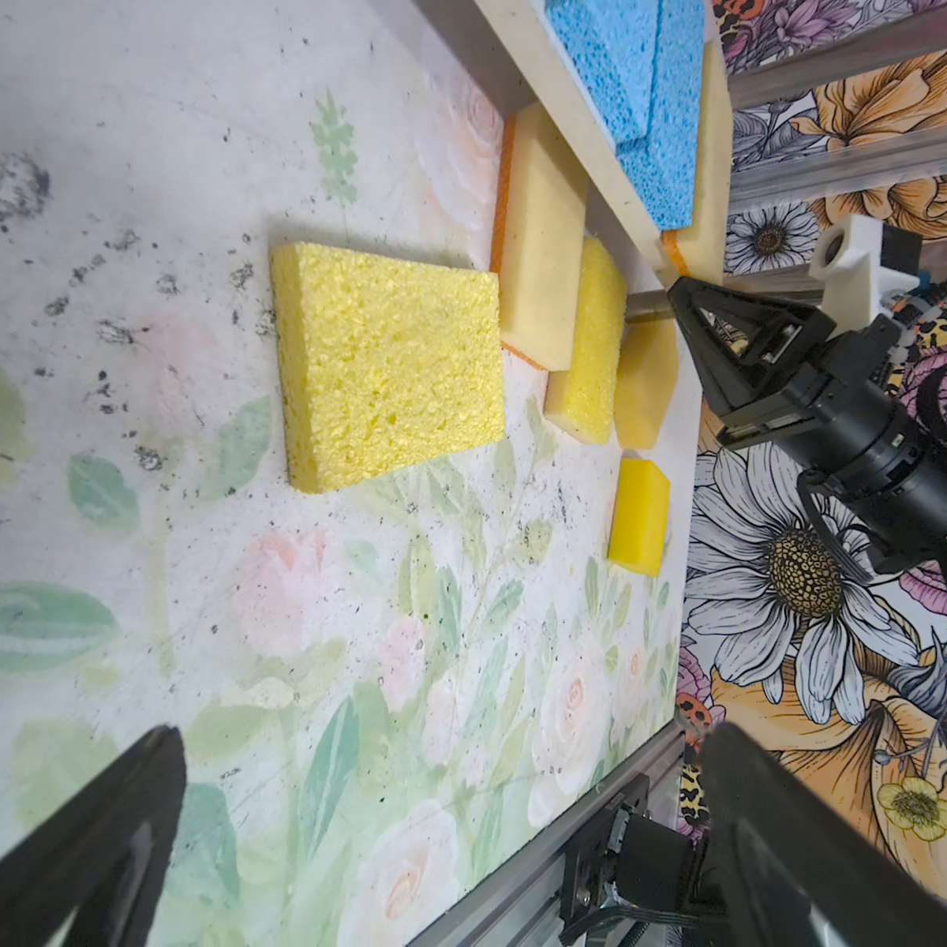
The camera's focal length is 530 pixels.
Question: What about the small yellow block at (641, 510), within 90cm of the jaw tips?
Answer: yep

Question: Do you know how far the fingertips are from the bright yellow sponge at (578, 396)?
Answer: 27.3cm

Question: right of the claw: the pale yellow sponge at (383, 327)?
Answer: nope

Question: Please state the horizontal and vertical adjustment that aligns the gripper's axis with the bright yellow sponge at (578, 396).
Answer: right by 8.8cm; down by 3.2cm

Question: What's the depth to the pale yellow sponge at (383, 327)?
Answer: 19.9cm

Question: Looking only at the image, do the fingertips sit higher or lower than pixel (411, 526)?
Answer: lower

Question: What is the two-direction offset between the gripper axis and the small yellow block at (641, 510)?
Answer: right by 16.9cm; down by 15.2cm

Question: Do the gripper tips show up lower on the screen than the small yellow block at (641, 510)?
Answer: yep

